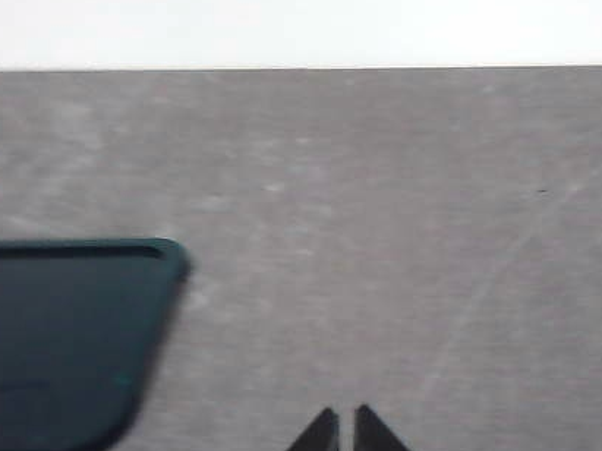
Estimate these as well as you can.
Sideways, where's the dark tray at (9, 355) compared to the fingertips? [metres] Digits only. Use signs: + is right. -0.158
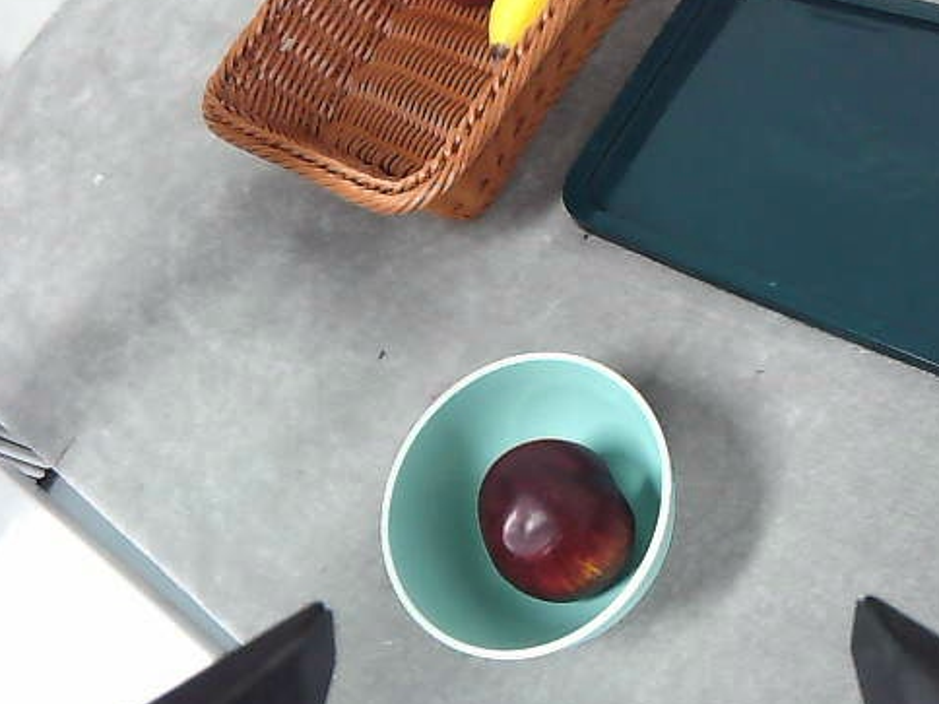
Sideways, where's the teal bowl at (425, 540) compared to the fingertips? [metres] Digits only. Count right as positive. -0.069
